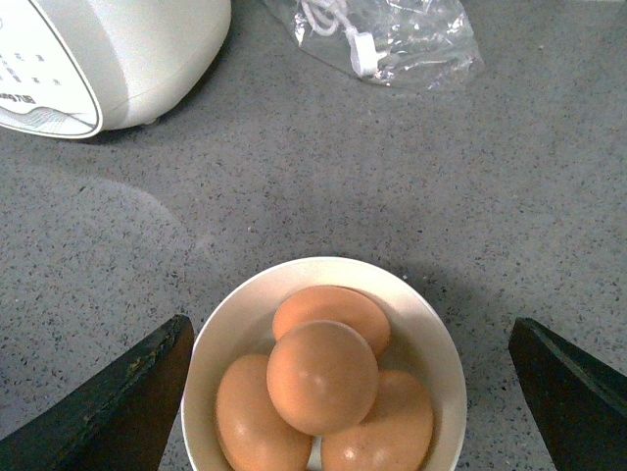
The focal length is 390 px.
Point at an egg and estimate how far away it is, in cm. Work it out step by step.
Location: (323, 373)
Edges: (322, 320), (322, 434)
Size in the image = 434 - 320 = 114 px
True size ≈ 3.8 cm
Depth = focal length × true size / size in the image = 390 × 3.8 / 114 = 13.0 cm
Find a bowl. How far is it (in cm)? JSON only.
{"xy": [238, 329], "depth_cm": 18.8}
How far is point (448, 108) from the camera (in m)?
0.309
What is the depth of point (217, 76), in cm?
35.5
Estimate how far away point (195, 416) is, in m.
0.163
